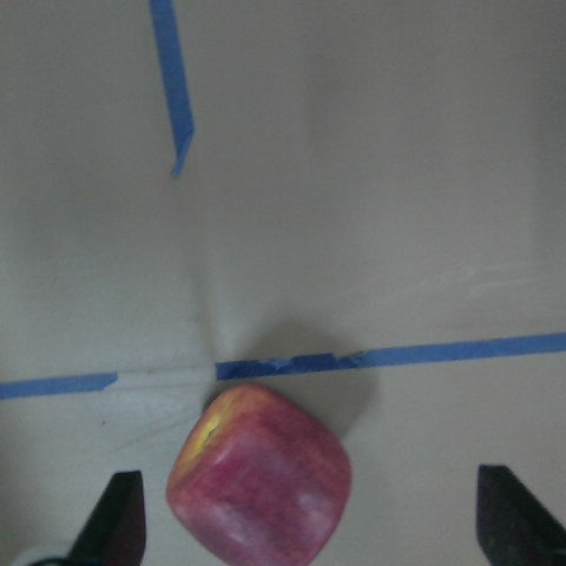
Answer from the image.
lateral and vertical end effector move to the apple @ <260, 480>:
0.01 metres to the left; 0.03 metres down
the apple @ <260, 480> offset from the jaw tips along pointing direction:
0.06 metres
